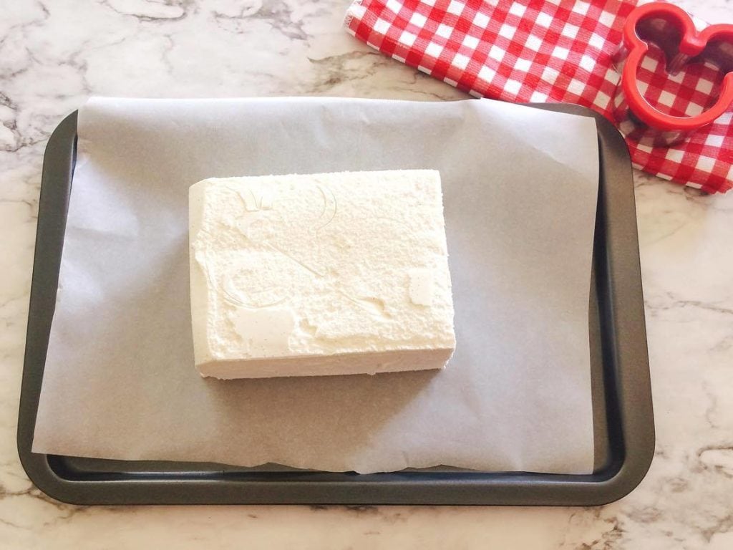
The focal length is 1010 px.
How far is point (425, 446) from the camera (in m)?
0.663
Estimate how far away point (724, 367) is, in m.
0.708
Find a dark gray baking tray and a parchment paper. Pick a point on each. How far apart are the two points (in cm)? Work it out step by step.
Dark gray baking tray: pixel (387, 488), depth ~ 65.7 cm
Parchment paper: pixel (341, 415), depth ~ 66.7 cm
Gap across the image ~ 5.5 cm
Depth gap = 66.7 - 65.7 = 1.0 cm
Distance = sqrt(gap across the image**2 + depth gap**2) = sqrt(5.5**2 + 1.0**2) = 5.6 cm
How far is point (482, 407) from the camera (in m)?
0.670
